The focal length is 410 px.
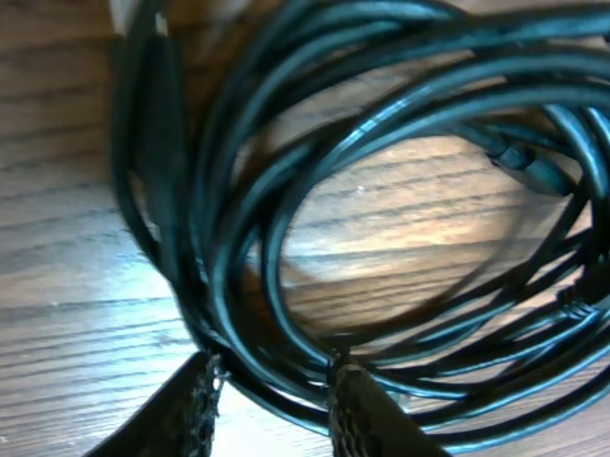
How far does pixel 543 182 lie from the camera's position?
10.7 centimetres

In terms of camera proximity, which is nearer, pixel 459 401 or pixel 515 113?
pixel 515 113

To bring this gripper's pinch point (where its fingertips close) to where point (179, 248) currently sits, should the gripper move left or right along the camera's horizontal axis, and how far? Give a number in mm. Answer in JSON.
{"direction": "left", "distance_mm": 19}

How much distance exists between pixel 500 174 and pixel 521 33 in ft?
0.167

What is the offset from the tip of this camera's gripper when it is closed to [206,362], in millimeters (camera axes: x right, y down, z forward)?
(-14, -6, -9)

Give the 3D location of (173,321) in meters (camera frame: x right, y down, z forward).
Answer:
(-0.037, 0.027, 0.115)

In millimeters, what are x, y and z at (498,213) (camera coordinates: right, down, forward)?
(58, -4, 127)

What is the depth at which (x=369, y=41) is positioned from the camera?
0.075 m

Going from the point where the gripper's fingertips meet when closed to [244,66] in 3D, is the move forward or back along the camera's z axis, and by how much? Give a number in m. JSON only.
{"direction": "back", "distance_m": 0.023}

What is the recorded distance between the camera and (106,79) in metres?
0.078

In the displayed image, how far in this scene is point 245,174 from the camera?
91 mm

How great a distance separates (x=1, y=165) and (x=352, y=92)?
76 mm

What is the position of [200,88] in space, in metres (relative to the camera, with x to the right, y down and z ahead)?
(-0.022, -0.029, 0.083)

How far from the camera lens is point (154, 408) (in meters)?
0.066

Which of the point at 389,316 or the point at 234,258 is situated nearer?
the point at 234,258

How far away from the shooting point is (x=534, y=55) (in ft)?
0.241

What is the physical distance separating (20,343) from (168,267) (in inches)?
2.13

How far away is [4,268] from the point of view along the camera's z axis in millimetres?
92

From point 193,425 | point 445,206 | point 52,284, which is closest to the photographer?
point 193,425

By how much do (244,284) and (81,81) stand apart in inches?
2.29

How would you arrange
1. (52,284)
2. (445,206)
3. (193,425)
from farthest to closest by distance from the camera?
(445,206) → (52,284) → (193,425)

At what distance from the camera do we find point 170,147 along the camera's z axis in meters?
0.074

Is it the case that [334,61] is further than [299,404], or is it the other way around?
[299,404]

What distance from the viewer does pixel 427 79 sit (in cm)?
7.2

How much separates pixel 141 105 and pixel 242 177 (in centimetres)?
2.6

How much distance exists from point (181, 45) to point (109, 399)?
0.352 ft

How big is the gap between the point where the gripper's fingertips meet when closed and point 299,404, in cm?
2.7
